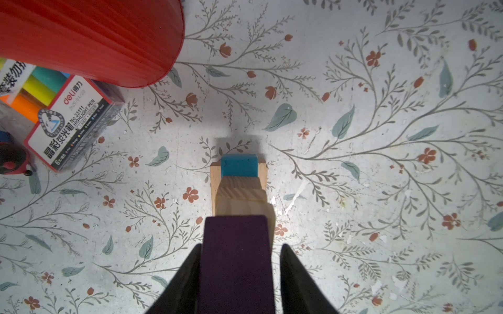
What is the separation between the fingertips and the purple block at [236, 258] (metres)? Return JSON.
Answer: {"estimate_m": 0.023}
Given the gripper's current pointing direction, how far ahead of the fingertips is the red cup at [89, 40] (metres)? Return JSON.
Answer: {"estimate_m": 0.045}
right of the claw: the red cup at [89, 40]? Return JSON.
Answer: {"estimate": false}
